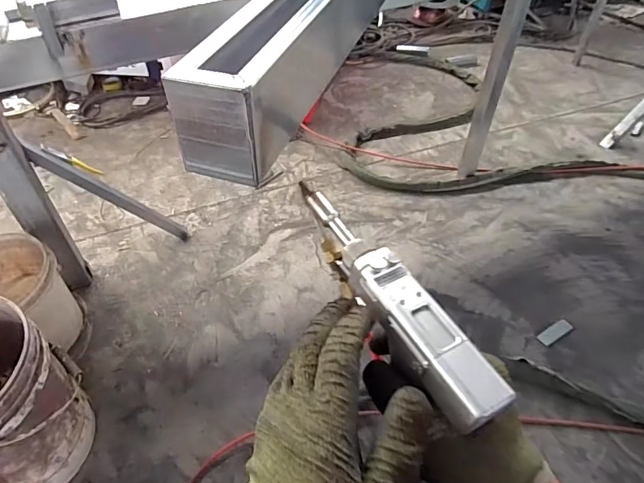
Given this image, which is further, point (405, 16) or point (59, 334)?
point (405, 16)

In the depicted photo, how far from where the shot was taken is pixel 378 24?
231.6cm

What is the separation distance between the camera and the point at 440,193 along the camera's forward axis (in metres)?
1.515

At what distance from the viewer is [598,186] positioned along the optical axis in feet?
5.123

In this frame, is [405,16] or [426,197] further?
[405,16]

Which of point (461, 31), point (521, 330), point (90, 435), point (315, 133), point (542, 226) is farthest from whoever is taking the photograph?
point (461, 31)

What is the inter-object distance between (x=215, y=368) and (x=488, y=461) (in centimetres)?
87.9

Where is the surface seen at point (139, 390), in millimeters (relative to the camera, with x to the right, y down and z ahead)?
(-451, 366, 1032)

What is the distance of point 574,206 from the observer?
4.943ft

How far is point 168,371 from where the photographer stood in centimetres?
106.0

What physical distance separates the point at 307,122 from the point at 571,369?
123.2 cm

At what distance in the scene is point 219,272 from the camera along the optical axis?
1.273m

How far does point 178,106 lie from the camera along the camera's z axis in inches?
14.18

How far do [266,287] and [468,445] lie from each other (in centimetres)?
97.0

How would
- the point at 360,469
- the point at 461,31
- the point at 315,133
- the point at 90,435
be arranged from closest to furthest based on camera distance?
the point at 360,469 → the point at 90,435 → the point at 315,133 → the point at 461,31

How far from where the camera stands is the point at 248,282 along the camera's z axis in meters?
1.258

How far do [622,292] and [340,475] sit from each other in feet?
4.189

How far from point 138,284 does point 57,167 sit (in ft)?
1.318

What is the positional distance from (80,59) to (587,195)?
60.34 inches

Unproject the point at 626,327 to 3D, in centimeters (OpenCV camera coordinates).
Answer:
(74.4, 21.2, 119.5)

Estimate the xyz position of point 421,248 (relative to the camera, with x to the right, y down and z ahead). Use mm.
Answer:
(286, 20, 1352)

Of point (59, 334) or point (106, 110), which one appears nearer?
point (59, 334)

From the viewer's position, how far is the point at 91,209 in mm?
1435
